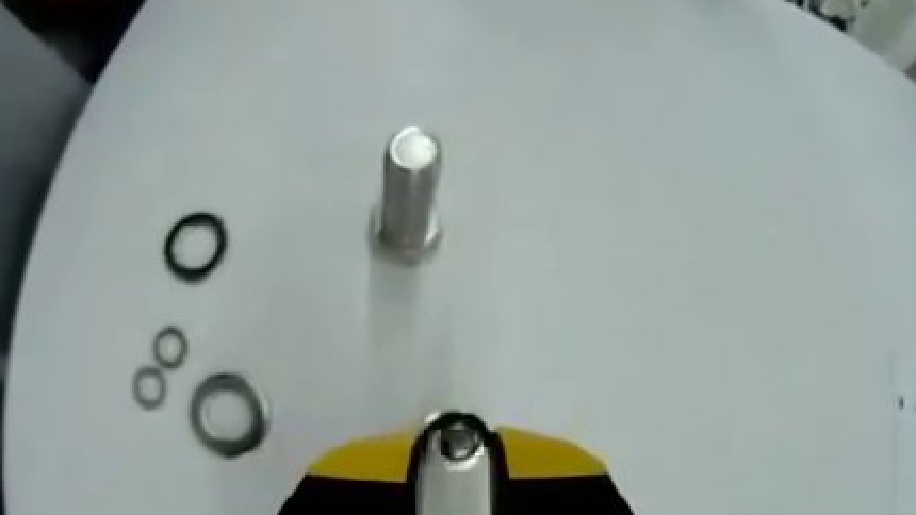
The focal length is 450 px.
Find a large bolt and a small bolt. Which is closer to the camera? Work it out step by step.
Large bolt: at (407, 186), depth ≈ 15.3 cm
Small bolt: at (456, 445), depth ≈ 12.3 cm
Compare the depths: 12.3 < 15.3
Closer: small bolt
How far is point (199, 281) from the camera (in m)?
0.186
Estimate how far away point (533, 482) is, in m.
0.077
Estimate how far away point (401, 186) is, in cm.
15.4
